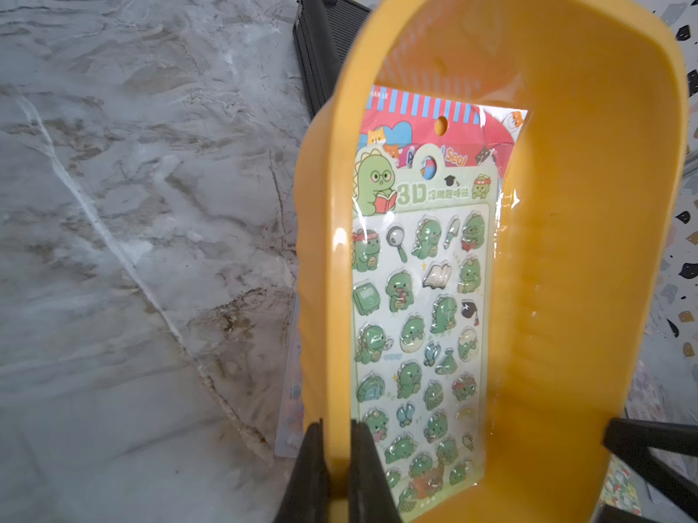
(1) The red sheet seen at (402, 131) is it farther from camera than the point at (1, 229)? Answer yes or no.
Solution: no
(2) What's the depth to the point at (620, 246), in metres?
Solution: 0.137 m.
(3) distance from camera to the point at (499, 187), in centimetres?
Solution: 15.2 cm.
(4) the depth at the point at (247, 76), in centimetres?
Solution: The point at (247, 76) sits about 31.5 cm away.
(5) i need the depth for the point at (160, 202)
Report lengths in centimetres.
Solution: About 21.5 cm.
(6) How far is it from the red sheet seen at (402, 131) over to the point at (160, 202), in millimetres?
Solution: About 187 mm.
